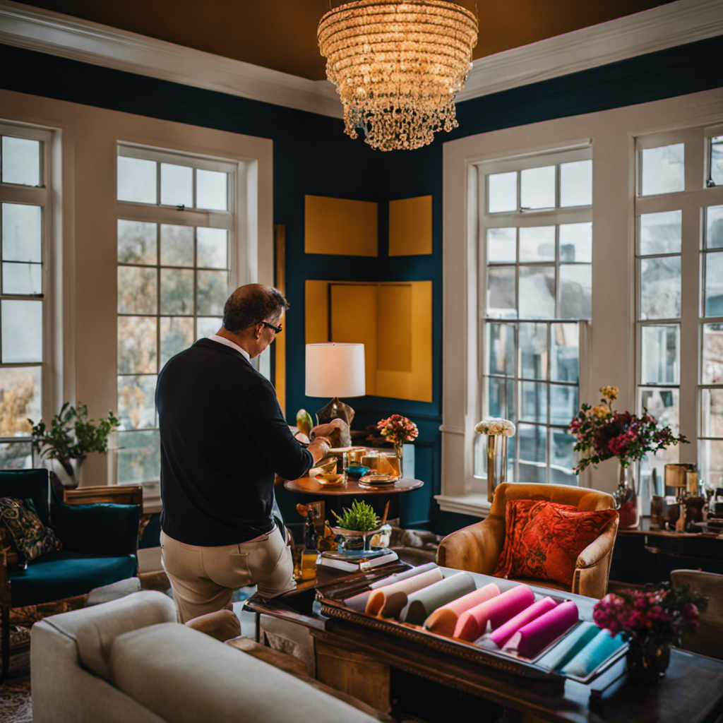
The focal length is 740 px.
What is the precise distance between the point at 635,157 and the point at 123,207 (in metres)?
3.18

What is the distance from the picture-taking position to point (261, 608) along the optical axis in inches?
96.8

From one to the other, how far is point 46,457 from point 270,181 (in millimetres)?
2406

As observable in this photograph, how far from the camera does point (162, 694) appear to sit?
1380 mm

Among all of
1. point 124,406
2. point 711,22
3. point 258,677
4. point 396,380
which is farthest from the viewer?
point 396,380

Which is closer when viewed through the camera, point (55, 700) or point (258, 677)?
point (258, 677)

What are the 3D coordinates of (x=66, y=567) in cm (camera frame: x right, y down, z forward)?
(-142, 99, 356)

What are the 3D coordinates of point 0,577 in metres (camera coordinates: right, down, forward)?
(-1.64, 0.98, 3.35)

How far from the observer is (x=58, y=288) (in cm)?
446

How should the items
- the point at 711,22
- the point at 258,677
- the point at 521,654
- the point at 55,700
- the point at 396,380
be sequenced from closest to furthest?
1. the point at 258,677
2. the point at 55,700
3. the point at 521,654
4. the point at 711,22
5. the point at 396,380

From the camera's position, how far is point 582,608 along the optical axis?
93.9 inches

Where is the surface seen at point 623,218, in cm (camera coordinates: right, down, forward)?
(157, -86, 443)

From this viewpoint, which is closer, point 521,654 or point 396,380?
point 521,654

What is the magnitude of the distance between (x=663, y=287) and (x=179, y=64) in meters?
3.30

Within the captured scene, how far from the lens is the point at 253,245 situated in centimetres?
525

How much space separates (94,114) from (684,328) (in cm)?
372

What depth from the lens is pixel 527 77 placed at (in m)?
4.79

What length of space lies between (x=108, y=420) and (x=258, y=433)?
2.49m

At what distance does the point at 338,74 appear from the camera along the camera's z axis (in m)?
3.17

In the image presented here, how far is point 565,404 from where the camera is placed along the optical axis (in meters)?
4.82

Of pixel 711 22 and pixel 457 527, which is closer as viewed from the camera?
pixel 711 22

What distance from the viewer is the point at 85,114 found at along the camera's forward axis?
14.6 feet

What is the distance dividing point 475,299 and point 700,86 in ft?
6.33
